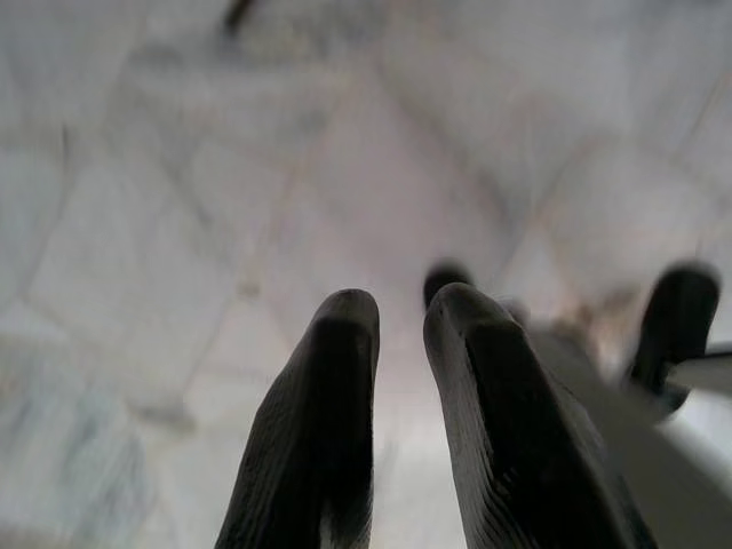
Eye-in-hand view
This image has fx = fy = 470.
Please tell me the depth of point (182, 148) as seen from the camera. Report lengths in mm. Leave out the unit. 705
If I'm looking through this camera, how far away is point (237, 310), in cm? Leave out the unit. 68.7
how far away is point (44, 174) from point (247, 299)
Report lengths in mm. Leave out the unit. 456
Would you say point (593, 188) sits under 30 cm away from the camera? no
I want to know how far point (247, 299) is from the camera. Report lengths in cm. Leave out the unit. 68.3
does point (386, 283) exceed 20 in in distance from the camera yes
